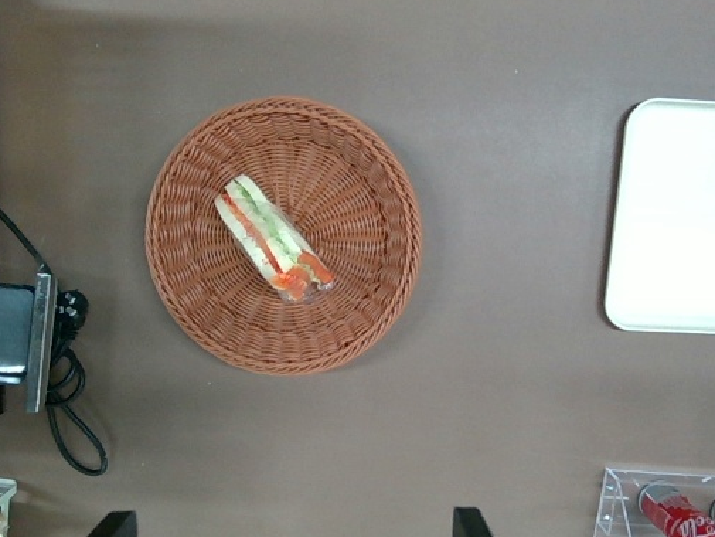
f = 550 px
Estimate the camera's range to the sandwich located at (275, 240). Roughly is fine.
Roughly 0.58 m.
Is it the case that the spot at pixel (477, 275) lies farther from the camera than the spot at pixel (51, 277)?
Yes.
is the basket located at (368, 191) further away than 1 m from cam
No.
